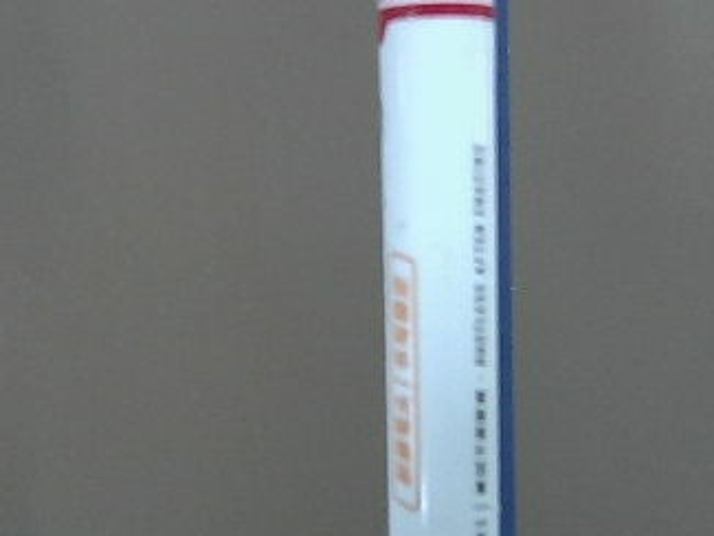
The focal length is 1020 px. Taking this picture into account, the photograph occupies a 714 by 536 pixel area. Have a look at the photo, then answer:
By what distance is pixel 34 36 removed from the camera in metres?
0.345

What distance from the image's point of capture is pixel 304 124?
0.343m

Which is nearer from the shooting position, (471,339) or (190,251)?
(471,339)

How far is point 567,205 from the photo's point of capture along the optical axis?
1.117 ft

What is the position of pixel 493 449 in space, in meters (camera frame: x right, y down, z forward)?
(0.017, 0.023, 0.129)

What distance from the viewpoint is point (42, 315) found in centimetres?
34.8

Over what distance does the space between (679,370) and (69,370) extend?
20.5 cm

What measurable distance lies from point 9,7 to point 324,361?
6.34 inches

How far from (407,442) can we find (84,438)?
0.245 m

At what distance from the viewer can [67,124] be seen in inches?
13.61

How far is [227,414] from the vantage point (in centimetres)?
34.7

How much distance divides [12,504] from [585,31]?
25.0 cm

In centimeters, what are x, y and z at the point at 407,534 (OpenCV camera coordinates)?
(0.6, 3.3, 12.8)

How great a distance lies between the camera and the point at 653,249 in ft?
1.114

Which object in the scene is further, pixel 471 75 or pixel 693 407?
pixel 693 407

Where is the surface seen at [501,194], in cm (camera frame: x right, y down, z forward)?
(4.9, -2.5, 34.1)

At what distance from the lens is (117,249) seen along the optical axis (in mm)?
346

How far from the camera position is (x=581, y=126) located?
0.339 metres

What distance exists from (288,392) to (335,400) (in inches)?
0.62

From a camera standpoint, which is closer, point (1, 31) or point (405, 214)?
point (405, 214)

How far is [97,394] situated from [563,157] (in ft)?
0.578
